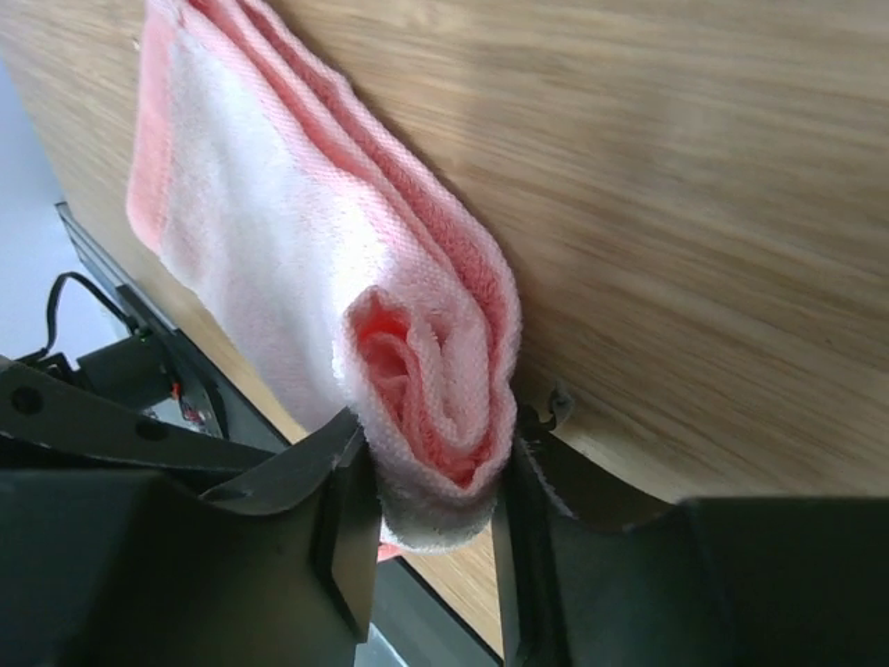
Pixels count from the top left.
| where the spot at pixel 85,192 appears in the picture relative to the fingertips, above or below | above |
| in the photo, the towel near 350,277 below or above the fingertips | above |
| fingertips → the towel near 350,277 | 0.04 metres |
